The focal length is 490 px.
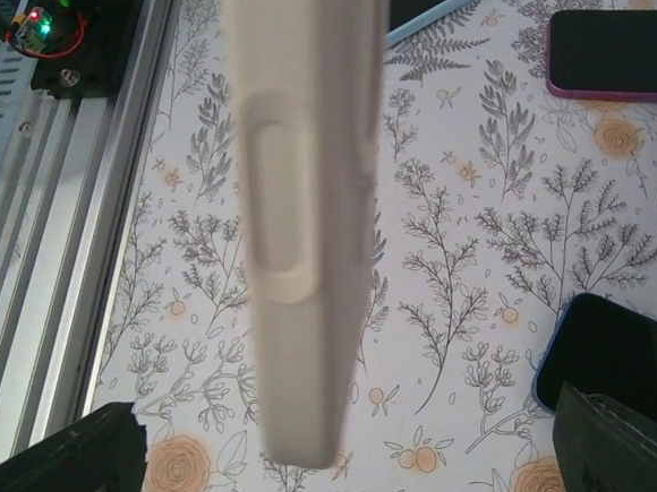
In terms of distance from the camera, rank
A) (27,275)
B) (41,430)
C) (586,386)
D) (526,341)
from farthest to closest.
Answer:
(27,275) → (41,430) → (526,341) → (586,386)

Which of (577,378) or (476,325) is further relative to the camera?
(476,325)

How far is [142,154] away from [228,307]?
0.139 meters

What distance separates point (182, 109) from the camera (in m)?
0.370

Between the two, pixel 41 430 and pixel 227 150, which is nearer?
pixel 41 430

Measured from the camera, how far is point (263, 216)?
61mm

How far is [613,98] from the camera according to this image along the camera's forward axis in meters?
0.312

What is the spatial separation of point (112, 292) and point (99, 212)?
61 mm

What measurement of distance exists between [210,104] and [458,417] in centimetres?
27.6

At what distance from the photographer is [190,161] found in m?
0.352

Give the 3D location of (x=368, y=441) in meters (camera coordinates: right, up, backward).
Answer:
(0.022, -0.108, -0.264)

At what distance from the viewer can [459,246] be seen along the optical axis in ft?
0.970

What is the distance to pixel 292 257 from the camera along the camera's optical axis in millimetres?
62

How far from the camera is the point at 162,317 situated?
0.312m

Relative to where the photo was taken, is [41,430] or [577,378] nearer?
[577,378]

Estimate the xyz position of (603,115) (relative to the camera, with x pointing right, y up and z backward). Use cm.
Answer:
(18.0, 8.5, -31.1)

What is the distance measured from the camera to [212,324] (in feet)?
0.999

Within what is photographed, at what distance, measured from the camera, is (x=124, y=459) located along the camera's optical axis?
0.298 feet

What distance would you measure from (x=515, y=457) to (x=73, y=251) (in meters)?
0.309

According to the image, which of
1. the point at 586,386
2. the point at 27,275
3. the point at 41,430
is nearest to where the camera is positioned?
the point at 586,386

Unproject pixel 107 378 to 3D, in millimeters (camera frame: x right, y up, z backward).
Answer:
(-137, -82, -304)

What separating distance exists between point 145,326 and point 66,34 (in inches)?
9.68

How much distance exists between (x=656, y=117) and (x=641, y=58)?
42 mm
